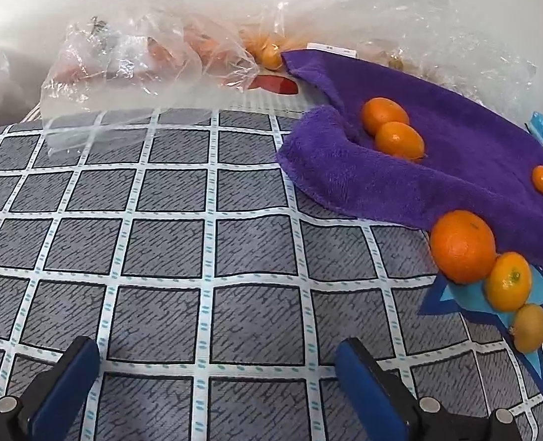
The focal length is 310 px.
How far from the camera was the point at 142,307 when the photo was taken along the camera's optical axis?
4.38 inches

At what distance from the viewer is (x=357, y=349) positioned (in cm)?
9.4

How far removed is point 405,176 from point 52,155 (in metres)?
0.22

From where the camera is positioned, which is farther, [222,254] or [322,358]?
[222,254]

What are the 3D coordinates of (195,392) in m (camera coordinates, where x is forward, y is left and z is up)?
(0.092, 0.025, -0.060)

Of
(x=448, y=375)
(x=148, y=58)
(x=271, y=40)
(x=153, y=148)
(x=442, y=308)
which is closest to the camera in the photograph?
(x=448, y=375)

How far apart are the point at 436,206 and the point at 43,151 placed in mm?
253

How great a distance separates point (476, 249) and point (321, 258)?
0.280ft

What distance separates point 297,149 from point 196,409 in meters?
0.13

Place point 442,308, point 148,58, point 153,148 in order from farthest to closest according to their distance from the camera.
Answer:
point 148,58
point 153,148
point 442,308

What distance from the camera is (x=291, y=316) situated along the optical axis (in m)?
0.12

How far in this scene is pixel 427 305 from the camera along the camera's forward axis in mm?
132

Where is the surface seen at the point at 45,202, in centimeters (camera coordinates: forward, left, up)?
(14.1, 12.8, 1.4)

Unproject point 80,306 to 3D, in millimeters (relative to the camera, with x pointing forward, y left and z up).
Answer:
(106, 79, -35)

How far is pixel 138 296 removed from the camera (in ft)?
0.38

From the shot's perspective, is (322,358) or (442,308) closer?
(322,358)

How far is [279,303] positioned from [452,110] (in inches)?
12.48

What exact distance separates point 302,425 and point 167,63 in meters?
0.26

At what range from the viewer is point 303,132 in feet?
0.54

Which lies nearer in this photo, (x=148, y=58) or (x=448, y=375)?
(x=448, y=375)

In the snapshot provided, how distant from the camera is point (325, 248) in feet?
0.48

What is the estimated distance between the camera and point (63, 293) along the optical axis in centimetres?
10.8

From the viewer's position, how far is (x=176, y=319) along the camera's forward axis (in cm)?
11.0
